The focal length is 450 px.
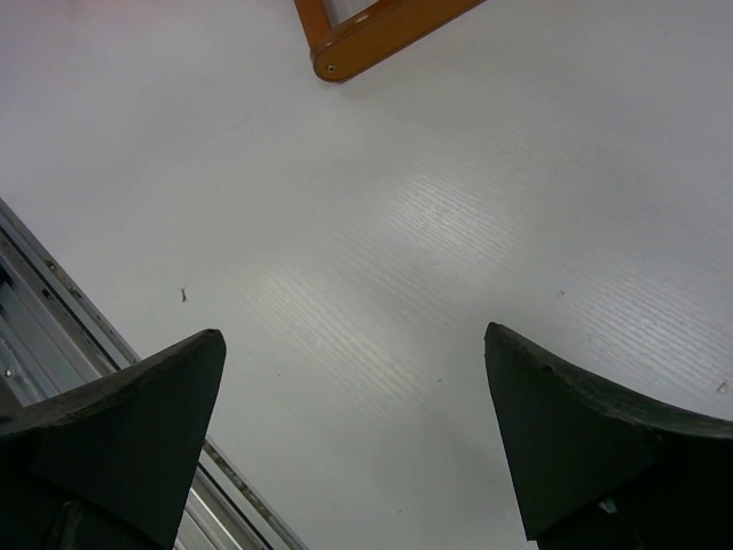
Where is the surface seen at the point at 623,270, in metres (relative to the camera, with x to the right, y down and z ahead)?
(0.144, -0.004, 0.255)

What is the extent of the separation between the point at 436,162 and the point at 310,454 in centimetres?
22.0

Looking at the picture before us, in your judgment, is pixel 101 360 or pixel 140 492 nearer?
pixel 140 492

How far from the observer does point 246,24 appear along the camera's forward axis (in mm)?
386

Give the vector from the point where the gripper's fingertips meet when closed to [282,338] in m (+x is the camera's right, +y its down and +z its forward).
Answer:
(-0.059, 0.025, 0.187)

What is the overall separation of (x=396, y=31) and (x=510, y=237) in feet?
0.531

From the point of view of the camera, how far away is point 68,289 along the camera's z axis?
17.21 inches

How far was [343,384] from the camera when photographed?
1.028 feet

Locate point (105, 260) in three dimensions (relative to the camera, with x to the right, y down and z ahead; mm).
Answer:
(-246, -17, 421)

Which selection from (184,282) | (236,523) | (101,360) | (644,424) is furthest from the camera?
(101,360)

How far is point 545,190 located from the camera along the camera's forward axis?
0.906ft

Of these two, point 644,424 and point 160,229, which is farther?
point 160,229

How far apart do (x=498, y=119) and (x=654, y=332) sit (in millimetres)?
158

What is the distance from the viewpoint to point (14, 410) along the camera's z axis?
1.471 ft

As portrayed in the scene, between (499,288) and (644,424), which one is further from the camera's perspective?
(499,288)

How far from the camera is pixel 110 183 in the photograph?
430mm

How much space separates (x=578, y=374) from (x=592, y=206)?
0.648 ft

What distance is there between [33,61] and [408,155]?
0.474m

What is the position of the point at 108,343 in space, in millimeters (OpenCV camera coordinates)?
(-236, 59, 407)

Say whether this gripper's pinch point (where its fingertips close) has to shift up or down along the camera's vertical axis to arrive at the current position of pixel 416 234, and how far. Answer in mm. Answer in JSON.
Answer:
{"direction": "up", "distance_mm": 49}

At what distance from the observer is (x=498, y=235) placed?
28.4cm

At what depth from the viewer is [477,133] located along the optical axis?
29.7cm

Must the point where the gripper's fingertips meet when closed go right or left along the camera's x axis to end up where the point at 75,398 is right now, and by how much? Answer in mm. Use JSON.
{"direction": "left", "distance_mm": 53}

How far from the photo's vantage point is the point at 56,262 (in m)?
0.449

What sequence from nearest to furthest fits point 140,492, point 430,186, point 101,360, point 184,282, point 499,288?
point 140,492 → point 499,288 → point 430,186 → point 184,282 → point 101,360

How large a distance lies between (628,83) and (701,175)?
69 millimetres

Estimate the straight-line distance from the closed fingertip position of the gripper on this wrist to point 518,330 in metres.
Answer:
0.157
